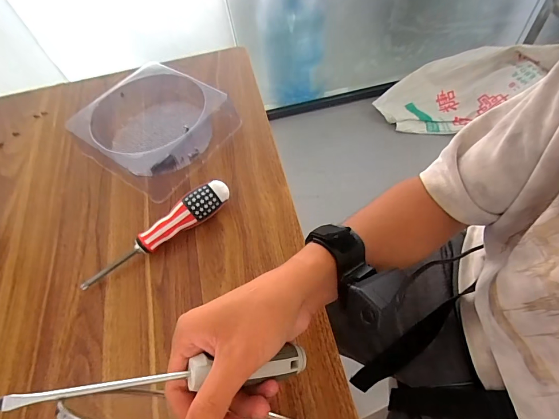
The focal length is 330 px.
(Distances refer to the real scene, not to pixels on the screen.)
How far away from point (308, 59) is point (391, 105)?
39.6cm

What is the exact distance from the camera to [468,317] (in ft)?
1.384

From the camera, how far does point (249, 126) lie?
1.577 ft

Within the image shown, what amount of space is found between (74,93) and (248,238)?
0.429m

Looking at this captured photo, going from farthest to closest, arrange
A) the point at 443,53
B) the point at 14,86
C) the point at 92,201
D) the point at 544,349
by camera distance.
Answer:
the point at 443,53 > the point at 14,86 > the point at 92,201 > the point at 544,349

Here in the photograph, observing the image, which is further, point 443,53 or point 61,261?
point 443,53

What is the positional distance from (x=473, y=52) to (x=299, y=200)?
98.1 centimetres

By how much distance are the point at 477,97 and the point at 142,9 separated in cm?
137.0

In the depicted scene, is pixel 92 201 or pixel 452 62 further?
pixel 452 62

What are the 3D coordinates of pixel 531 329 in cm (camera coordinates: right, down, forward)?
(21.9, 10.5, 27.1)

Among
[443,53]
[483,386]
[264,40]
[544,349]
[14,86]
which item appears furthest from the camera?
[443,53]

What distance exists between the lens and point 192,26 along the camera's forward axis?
1346mm

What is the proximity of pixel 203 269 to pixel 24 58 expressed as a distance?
1130mm

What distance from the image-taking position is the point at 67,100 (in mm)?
567

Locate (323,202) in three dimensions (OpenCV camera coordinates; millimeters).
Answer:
(178, -24, 1304)

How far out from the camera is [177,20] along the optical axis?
1336mm

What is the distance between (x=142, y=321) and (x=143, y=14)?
132.0 cm

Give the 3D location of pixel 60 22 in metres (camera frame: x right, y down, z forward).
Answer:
(-0.757, -0.648, 1.231)

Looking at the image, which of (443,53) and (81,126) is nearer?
(81,126)

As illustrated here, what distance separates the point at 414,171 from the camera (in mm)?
1346

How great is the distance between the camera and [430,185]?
0.332 meters

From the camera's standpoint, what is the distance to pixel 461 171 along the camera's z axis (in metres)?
0.318

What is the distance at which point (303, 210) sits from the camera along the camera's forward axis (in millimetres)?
1307
